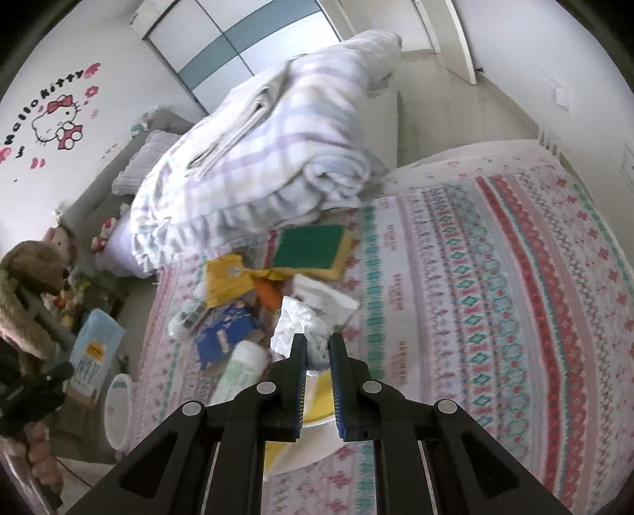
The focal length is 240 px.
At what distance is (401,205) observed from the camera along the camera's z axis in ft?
0.928

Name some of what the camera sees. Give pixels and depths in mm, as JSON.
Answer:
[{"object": "blue box", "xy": [225, 330], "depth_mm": 272}, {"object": "white bottle", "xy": [241, 368], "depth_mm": 226}, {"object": "orange scrap", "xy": [267, 293], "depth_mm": 277}, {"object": "yellow wrapper", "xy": [223, 279], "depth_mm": 312}, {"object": "crumpled white tissue", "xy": [297, 321], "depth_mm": 141}]

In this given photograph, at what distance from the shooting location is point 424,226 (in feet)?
0.828

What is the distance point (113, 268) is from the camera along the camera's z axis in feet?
3.562

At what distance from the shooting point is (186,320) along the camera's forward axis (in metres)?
0.313

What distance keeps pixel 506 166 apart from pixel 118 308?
2142mm

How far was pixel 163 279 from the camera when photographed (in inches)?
18.42

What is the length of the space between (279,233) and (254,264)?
60 mm

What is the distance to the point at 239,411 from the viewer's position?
0.067 metres

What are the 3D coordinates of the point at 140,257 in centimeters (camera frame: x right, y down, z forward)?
(-47.6, -5.7, 52.8)

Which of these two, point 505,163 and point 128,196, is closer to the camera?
point 505,163

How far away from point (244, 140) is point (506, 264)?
1.067 feet

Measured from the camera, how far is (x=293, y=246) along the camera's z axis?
28.7 centimetres

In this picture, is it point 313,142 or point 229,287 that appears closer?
point 313,142

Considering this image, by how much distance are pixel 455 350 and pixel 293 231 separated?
225mm

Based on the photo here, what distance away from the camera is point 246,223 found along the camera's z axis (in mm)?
325

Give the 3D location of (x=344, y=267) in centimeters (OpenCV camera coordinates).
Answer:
(3.0, -1.2, 27.3)

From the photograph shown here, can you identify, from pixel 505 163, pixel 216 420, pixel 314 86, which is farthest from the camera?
pixel 505 163
